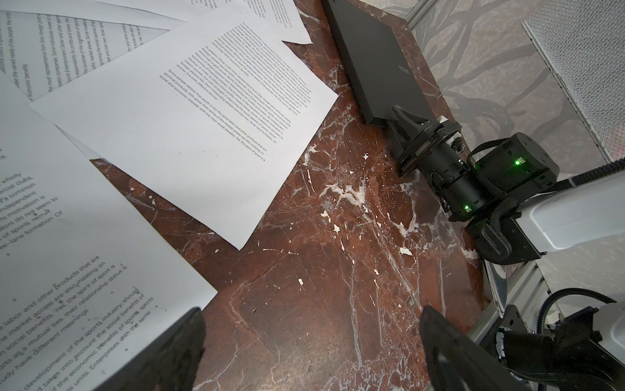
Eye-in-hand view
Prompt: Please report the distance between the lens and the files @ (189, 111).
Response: roughly 0.247m

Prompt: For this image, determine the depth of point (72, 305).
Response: roughly 0.160m

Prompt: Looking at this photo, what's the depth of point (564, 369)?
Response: roughly 0.287m

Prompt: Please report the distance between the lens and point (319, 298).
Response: roughly 0.252m

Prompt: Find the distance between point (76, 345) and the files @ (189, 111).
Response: roughly 0.211m

